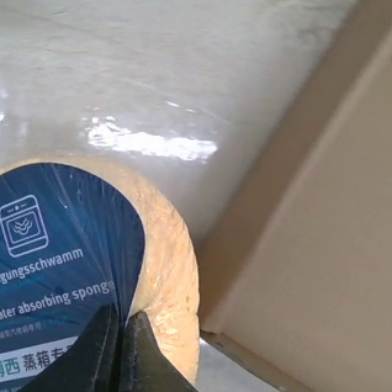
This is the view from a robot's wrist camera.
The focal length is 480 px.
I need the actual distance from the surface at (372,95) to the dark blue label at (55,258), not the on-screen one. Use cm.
19.6 centimeters
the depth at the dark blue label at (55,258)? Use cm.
14.0 centimeters
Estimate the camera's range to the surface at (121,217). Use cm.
14.2 centimeters
